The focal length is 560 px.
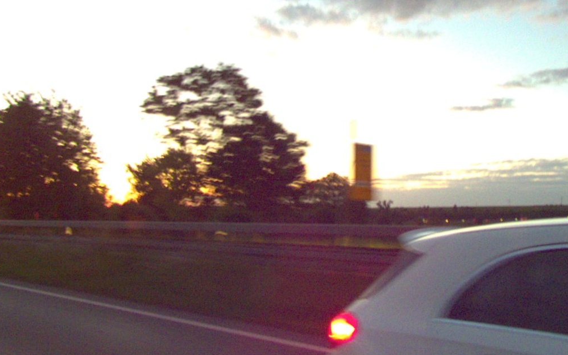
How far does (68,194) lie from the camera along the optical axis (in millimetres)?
45627

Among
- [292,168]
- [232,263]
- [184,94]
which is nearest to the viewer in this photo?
[232,263]

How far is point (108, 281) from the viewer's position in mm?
10467

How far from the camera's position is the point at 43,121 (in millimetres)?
47388

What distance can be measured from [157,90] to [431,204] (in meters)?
32.6

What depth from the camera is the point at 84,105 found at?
156ft

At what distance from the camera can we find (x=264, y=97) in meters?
35.1

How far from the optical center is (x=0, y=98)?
4506cm

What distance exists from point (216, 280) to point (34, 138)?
1558 inches

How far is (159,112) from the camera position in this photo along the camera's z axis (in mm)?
35511

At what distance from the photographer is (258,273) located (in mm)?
10027

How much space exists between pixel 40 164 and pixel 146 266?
33.9 meters

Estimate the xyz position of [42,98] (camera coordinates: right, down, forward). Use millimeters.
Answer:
(-18988, -5988, 45697)

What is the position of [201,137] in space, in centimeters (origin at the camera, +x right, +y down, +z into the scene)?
(-462, -216, 3219)

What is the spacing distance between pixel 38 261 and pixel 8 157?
34.2 m

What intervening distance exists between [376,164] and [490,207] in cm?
2277

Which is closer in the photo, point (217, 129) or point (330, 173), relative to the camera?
point (330, 173)

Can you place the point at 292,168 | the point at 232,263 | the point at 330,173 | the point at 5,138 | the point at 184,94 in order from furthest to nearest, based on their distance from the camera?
the point at 5,138, the point at 184,94, the point at 292,168, the point at 330,173, the point at 232,263

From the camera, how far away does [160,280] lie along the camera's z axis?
1021cm

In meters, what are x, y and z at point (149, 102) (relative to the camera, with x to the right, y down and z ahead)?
(-7.57, -4.12, 32.53)

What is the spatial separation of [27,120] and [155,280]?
3882 centimetres

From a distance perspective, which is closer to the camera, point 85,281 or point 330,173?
point 85,281

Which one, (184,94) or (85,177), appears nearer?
(184,94)
